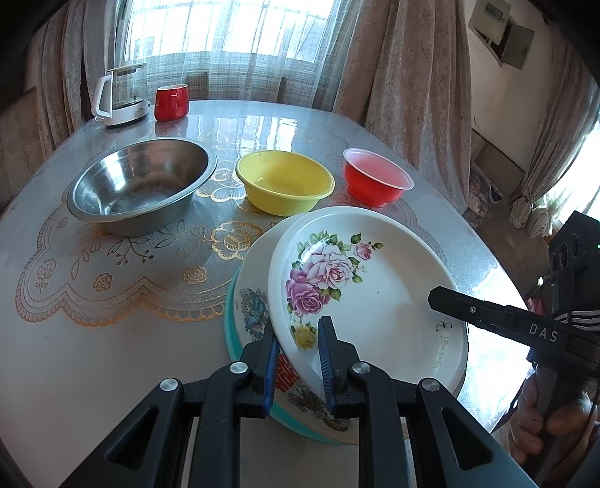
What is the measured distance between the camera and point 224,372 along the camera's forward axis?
73mm

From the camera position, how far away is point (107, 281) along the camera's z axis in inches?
6.05

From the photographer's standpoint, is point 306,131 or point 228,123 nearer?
point 228,123

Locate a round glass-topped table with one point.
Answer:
[113, 375]

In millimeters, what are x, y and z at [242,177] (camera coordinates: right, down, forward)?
(-57, -87, 221)

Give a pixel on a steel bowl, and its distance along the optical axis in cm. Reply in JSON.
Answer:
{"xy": [141, 188], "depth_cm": 23.3}

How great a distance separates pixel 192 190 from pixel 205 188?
99mm

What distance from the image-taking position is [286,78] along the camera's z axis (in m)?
0.804

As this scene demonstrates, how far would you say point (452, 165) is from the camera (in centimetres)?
102.7

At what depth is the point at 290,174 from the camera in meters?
0.296

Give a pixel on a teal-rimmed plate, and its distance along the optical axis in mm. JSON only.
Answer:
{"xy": [233, 338], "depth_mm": 135}

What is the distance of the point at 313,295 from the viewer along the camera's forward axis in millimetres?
143

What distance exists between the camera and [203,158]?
22.6 centimetres

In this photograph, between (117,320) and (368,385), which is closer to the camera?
(368,385)

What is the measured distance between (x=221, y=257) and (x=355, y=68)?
39.01 inches

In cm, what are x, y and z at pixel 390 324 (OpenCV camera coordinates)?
(6.7, 4.5, 15.4)

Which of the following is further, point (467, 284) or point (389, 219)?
point (467, 284)

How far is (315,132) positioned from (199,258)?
46.2 cm

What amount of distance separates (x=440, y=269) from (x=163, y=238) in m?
0.256

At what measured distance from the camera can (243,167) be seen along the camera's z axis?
9.73 inches
